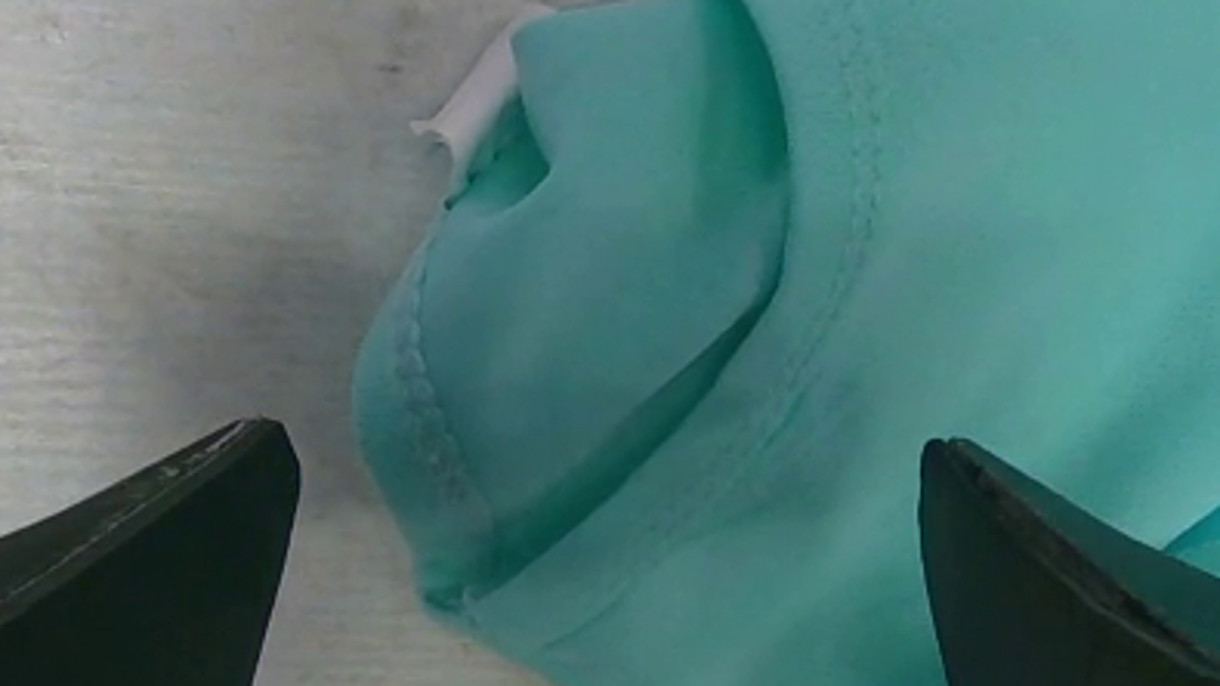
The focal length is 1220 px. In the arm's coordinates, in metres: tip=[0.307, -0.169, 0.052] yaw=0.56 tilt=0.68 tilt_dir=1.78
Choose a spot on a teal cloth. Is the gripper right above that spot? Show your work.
Teal cloth: pixel (1165, 149)
Going straight down, the gripper lands at: (577, 421)
Offset right in the image ≈ 0.089 m
Offset up in the image ≈ 0.034 m
Image right, in the arm's axes = (cos(yaw), sin(yaw)) = (cos(0.56), sin(0.56)) = (0.847, 0.531)
Image up, in the arm's axes = (-sin(yaw), cos(yaw)) = (-0.531, 0.847)
Move = offset right × image right + offset up × image up = 0.089 × (0.847, 0.531) + 0.034 × (-0.531, 0.847) = (0.057, 0.076) m
Goal = tip + move = (0.307, -0.169) + (0.057, 0.076) = (0.364, -0.093) m
Distance to move = √(0.057² + 0.076²) = 0.095 m
Lined up (within 0.02 m)? 0.095 ≥ 0.02, so no
